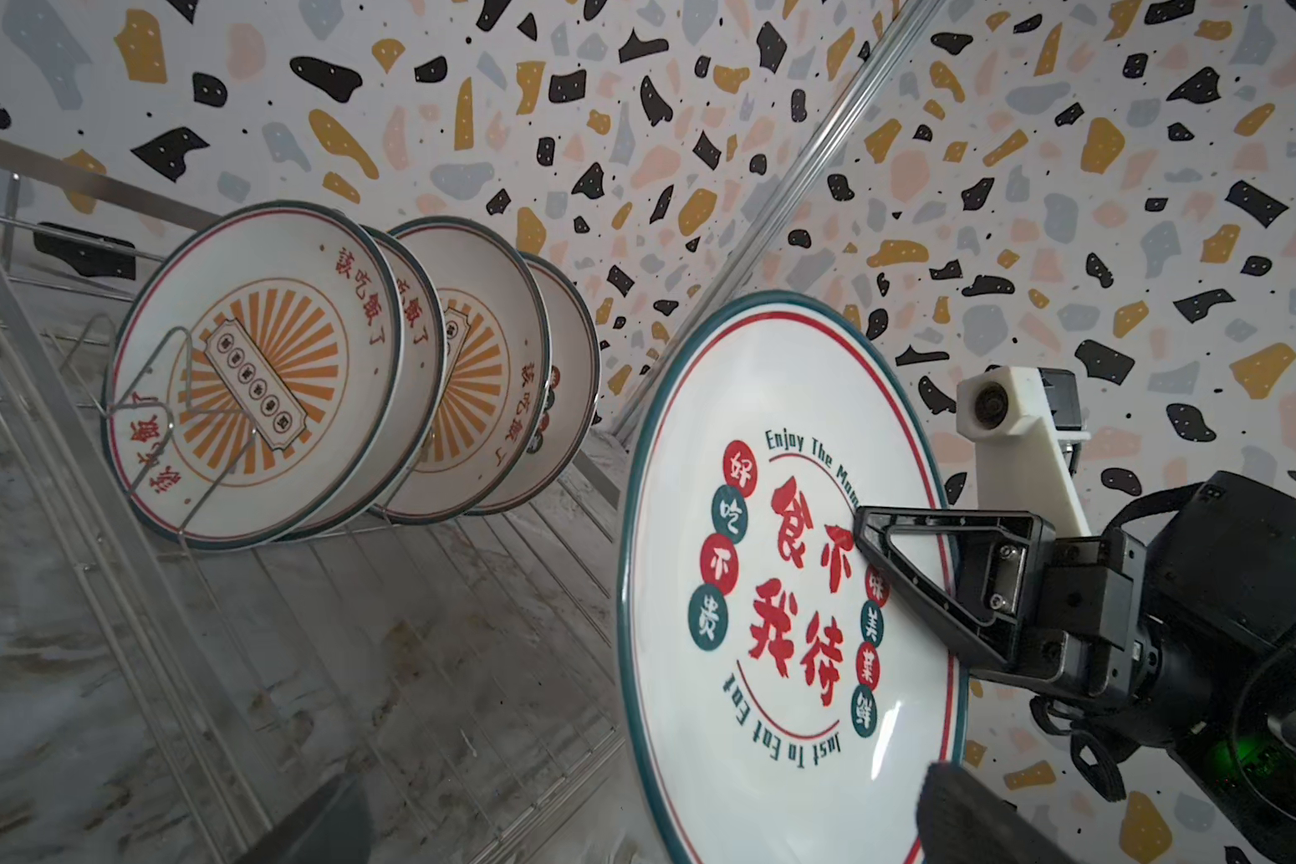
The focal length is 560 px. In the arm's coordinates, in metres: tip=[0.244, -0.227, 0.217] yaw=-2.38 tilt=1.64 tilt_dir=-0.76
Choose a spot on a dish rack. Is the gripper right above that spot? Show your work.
Dish rack: pixel (398, 655)
Spot straight below the gripper: below the picture
Offset right in the picture: about -0.039 m
Offset up in the picture: about 0.218 m
Picture right, in the arm's axes = (cos(yaw), sin(yaw)) = (cos(-2.38), sin(-2.38)) = (-0.724, -0.690)
Picture up, in the arm's axes = (-sin(yaw), cos(yaw)) = (0.690, -0.724)
Move = offset right * picture right + offset up * picture up = -0.039 * (-0.724, -0.690) + 0.218 * (0.690, -0.724) = (0.179, -0.131) m
Goal = tip + move = (0.244, -0.227) + (0.179, -0.131) = (0.423, -0.358) m
Distance to move = sqrt(0.179^2 + (-0.131)^2) = 0.222 m
Lined up (within 0.02 m)? 0.222 >= 0.02, so no
